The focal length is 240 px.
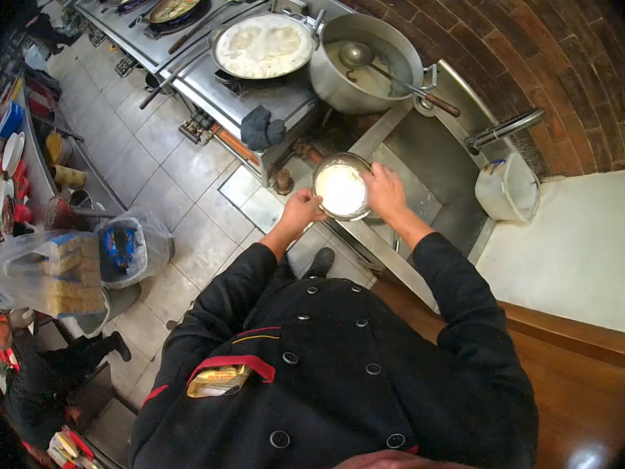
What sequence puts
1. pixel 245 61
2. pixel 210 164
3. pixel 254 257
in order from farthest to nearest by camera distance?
1. pixel 210 164
2. pixel 245 61
3. pixel 254 257

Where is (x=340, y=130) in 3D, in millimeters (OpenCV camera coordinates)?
(176, -662, 1423)

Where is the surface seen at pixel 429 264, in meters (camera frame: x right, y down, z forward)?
(0.209, 0.054, 0.392)

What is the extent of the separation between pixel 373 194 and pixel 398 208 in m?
0.062

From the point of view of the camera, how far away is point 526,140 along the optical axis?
1.855 feet

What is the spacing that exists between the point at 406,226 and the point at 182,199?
1.406 meters

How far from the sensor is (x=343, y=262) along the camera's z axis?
1524 millimetres

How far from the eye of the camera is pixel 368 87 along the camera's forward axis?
0.701m

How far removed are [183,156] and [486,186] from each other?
1682mm

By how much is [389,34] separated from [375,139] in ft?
1.310

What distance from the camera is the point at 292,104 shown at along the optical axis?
0.734 meters

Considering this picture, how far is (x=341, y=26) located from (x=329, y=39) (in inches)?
2.74

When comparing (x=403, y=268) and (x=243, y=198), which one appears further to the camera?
(x=243, y=198)

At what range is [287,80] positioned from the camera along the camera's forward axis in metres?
0.722

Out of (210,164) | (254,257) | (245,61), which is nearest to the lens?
(254,257)

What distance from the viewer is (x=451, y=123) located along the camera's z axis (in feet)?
2.354

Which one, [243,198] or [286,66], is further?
[243,198]

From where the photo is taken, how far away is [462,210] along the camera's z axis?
97.7 cm

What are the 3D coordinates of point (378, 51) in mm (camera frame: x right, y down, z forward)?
(220, -633, 632)

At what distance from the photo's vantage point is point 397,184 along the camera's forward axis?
49.5 centimetres

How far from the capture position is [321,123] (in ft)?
4.238

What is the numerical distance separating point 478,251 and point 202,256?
1.470 metres

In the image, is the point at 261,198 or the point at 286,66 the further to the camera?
the point at 261,198
